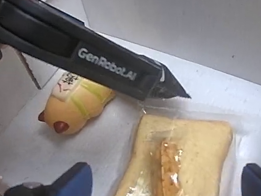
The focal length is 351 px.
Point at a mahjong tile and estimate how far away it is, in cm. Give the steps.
Location: (78, 103)
Opposite edges: (52, 87), (94, 119)
Apparent size = sqrt((94 - 52)**2 + (119 - 87)**2) = 53 px
Actual size ~ 4.7 cm
Depth = focal length * actual size / apparent size = 351 * 4.7 / 53 = 31.1 cm
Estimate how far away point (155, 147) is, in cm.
26.9
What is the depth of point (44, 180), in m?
0.291
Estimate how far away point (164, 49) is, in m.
0.370
